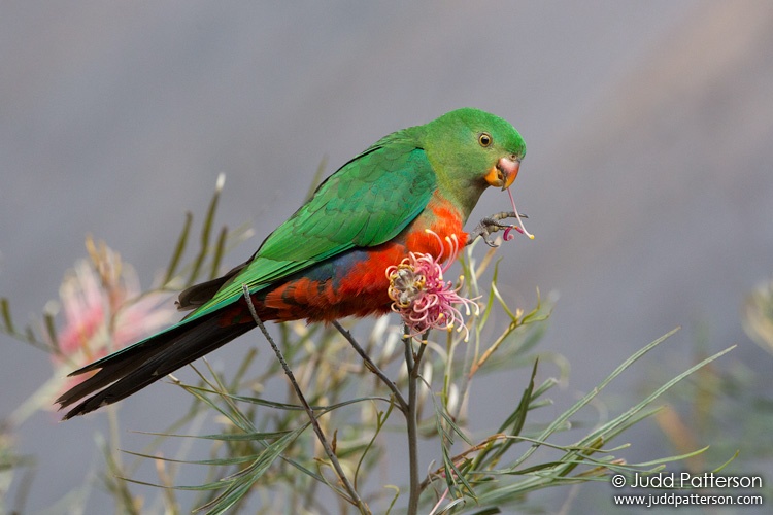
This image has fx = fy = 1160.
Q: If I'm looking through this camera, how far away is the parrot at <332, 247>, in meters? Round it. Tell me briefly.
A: 0.82 m.
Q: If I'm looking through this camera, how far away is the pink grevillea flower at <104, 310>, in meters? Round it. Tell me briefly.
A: 0.98 m.
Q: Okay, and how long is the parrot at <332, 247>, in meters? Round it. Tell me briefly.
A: 0.38 m.
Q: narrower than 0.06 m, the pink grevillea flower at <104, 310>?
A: No.
